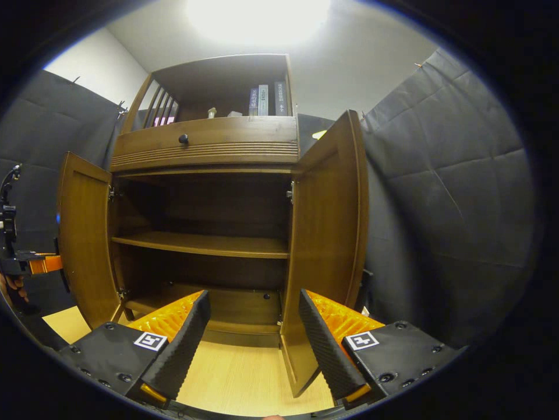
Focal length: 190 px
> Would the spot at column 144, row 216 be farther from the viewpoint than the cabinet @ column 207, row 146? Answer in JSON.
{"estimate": true}
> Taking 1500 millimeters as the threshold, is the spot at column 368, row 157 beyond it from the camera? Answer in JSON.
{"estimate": false}
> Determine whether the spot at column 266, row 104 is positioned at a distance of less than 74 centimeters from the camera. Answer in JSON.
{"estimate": true}
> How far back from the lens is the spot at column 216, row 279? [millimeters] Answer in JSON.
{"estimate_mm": 760}
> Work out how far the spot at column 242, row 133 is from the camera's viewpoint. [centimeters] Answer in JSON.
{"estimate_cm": 41.2}
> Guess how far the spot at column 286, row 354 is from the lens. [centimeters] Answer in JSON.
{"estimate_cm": 31.6}
